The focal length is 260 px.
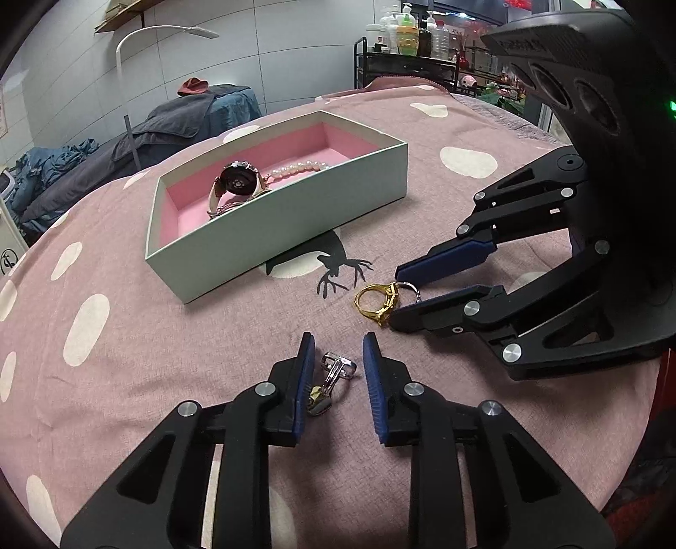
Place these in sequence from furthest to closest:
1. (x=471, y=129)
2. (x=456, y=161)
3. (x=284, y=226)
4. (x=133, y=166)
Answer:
(x=133, y=166), (x=471, y=129), (x=456, y=161), (x=284, y=226)

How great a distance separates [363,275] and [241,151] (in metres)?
0.202

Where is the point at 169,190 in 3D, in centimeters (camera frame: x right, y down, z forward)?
(-18.3, -9.0, 23.0)

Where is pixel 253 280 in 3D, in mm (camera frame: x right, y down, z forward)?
(-57, 5, 172)

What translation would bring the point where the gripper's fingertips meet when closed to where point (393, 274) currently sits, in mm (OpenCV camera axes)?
(34, -34, 27)

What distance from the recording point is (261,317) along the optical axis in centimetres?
14.8

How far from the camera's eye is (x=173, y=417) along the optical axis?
0.058 m

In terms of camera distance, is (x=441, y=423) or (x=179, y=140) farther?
(x=179, y=140)

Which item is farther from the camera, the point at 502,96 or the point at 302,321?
the point at 502,96

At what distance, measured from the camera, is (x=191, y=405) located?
2.57 inches

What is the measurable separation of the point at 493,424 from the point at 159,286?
0.221 m

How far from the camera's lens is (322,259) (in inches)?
6.94

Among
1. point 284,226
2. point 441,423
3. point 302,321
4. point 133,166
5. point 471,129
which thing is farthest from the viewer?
point 133,166

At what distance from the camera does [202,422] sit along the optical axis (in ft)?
0.206

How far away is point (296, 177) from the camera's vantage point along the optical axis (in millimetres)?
255

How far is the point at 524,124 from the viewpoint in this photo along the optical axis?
0.403m

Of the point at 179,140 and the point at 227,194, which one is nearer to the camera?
the point at 227,194

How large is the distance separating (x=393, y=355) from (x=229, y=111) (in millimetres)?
950

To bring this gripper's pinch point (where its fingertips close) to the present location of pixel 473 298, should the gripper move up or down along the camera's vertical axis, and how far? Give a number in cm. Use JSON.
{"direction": "up", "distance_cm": 2.4}

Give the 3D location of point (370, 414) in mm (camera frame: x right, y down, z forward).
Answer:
(15, 64, 103)

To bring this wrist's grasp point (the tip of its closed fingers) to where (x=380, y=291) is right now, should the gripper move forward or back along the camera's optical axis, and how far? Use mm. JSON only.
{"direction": "forward", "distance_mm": 20}

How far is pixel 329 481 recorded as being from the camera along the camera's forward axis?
0.081 metres

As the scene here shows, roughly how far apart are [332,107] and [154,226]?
0.360 metres

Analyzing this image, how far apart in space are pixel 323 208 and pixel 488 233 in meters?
0.109

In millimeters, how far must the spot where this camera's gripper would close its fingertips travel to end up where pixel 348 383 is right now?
24

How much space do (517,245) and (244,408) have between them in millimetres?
189

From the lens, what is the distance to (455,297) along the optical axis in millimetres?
106
